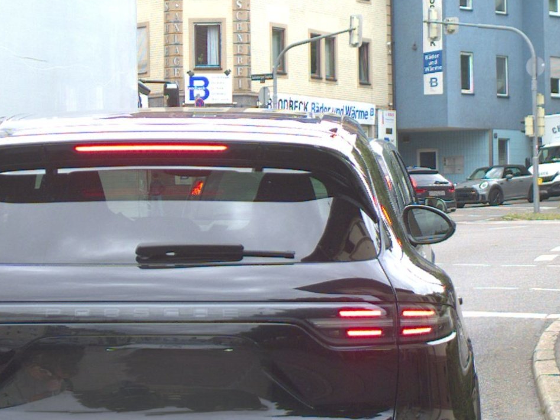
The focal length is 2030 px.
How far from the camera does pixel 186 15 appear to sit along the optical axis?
68898mm

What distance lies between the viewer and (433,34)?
7855 cm

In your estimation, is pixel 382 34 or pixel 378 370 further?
pixel 382 34

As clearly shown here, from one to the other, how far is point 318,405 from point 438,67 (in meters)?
73.4

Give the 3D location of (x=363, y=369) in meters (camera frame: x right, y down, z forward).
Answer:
(0.23, 0.44, 5.59)

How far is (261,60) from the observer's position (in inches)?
2719

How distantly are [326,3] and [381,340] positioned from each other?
222ft

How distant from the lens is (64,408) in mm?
5600

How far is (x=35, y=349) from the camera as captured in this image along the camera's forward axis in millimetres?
5622

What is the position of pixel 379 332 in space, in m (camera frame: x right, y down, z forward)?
(0.28, 0.34, 5.67)

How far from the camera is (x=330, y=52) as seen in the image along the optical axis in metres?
77.0

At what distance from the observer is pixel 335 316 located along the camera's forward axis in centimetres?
563

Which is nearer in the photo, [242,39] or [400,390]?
[400,390]

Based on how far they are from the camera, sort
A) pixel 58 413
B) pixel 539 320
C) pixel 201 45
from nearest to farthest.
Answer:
pixel 58 413
pixel 539 320
pixel 201 45

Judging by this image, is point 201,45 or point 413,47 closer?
point 201,45

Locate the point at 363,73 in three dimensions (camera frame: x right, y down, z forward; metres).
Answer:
(3.10, -5.04, 75.47)

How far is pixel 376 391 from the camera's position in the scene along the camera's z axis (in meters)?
5.56

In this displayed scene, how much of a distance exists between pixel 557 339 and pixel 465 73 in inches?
2460

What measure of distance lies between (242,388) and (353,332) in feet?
1.14

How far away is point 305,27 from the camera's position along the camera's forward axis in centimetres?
7168

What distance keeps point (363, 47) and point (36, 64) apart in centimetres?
6169

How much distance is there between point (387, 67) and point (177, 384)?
72.2m

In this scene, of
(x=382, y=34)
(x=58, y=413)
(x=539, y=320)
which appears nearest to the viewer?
(x=58, y=413)
